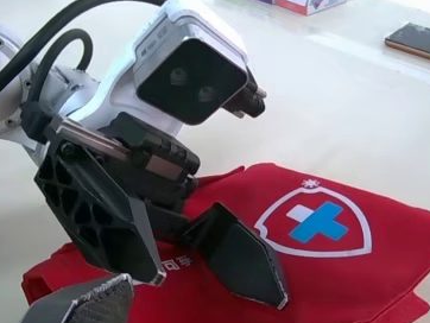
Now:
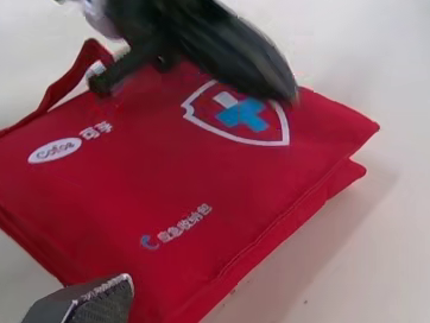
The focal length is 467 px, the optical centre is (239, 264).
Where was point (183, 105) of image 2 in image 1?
[256, 225]
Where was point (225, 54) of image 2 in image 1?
moved
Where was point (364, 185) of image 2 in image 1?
out of view
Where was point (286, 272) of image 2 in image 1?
out of view
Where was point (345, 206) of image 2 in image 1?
out of view
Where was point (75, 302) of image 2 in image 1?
on the gripper
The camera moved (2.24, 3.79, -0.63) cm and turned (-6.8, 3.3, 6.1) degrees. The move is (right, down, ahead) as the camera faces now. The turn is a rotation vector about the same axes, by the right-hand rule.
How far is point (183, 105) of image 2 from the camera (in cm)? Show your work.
Same point in image 1: (256, 225)
Lens distortion: small
With the camera's turn undone = (256, 225) rotated by (6.8, -3.3, -6.1) degrees = (222, 168)
Parallax in y = 168 - 105 = 63 px
Pixels from centre = 168 - 264 = -96 px
Depth = (focal length × move down - pixels from centre × move ahead) / parallax = (467 × 3.79 - (-96) × (-0.63)) / 63 = (1769.93 - 60.48) / 63 = 1709.45 / 63 = 27.1 cm
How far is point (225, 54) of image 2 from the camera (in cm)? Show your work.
Same point in image 1: it moved, so can't triangulate
Estimated depth ≈ 23.7 cm
